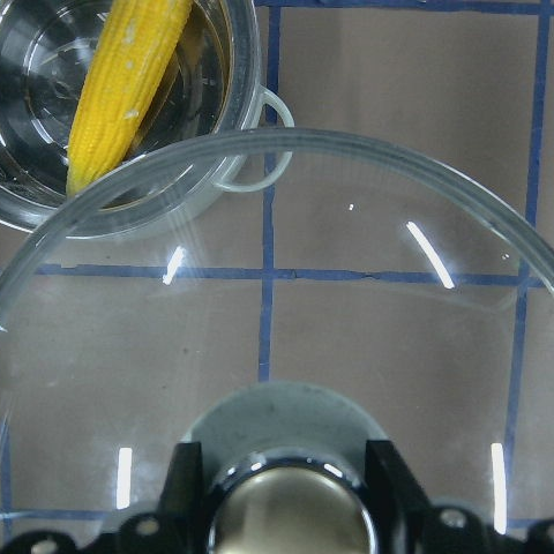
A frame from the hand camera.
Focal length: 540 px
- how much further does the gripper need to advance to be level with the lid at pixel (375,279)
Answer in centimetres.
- Around 33.5 centimetres to go.
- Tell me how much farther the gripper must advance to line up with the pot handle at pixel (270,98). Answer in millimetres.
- 219 millimetres along the approach axis.
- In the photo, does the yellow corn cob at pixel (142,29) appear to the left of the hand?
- yes
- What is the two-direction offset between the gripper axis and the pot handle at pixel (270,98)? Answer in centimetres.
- To line the gripper up with the pot handle at pixel (270,98) in its own frame, it should move 0.6 centimetres to the right and 15.4 centimetres up.
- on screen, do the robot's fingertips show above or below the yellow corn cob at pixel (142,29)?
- In the image, the robot's fingertips are below the yellow corn cob at pixel (142,29).
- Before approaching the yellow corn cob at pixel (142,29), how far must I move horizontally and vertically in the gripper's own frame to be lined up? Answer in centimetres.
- Aligning the claw with the yellow corn cob at pixel (142,29) in the tool frame takes 8.3 centimetres to the left and 20.4 centimetres up.
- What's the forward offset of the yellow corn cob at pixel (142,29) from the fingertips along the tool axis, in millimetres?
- Estimated 235 millimetres.
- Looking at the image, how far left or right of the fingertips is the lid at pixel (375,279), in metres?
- 0.108 metres to the right to line up with the lid at pixel (375,279).
